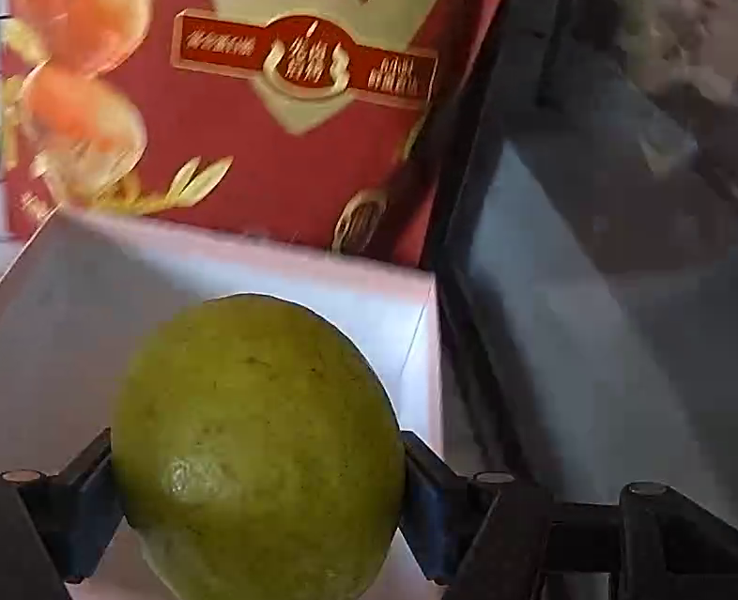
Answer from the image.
> Estimate the distance between the camera and the large yellow-green lemon-like fruit near 258,444. I need it in cm. Leave out the unit.
10.4
> How far from the camera would you say pixel 149,24 is? I need it in cm. Leave out the unit.
29.1
> What's the camera's distance to pixel 473,223? I need it in cm. Leave out the unit.
39.6
> How far is pixel 632,150 from me, looking through this camera? I need it in cm. Leave out the unit.
35.3
